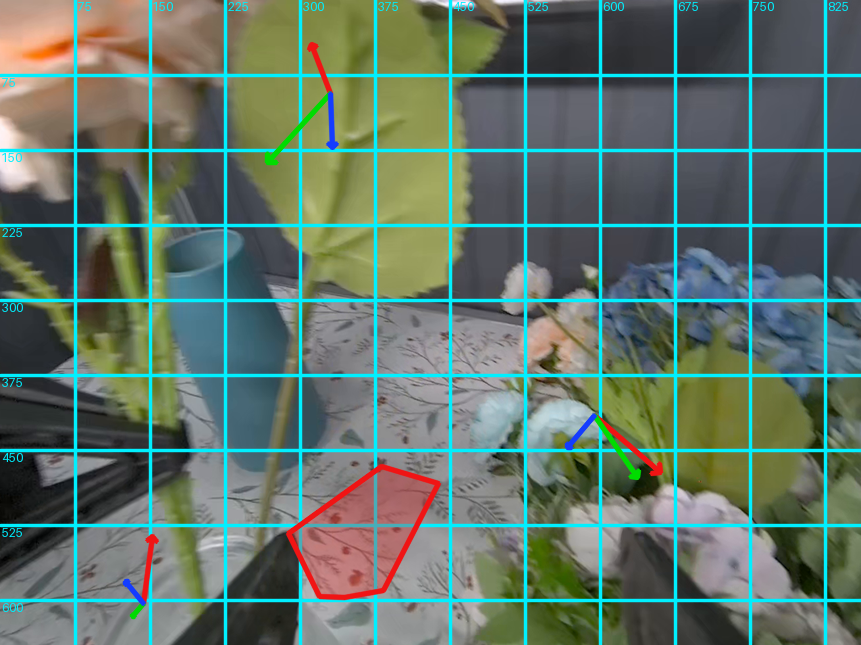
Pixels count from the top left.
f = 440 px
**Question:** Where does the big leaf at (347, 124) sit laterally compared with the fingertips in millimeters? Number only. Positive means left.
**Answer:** 27

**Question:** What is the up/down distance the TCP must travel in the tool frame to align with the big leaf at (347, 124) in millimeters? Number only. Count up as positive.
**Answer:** 75

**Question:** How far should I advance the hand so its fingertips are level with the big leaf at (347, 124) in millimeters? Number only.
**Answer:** 58

